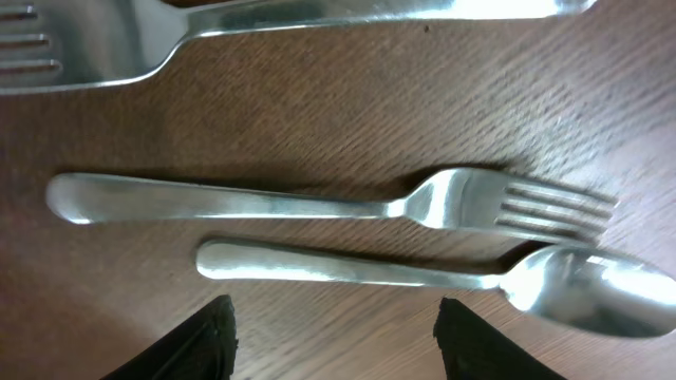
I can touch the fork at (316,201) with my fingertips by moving 0.007 m left, 0.014 m up and 0.042 m forward.
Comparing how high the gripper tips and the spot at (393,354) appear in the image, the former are higher.
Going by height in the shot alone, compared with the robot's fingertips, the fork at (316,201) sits higher.
